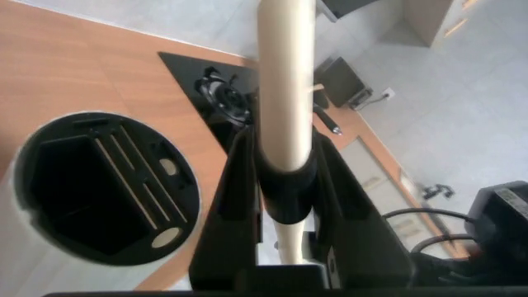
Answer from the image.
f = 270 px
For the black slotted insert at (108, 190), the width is 127 mm.
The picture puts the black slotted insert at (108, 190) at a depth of 201 mm.
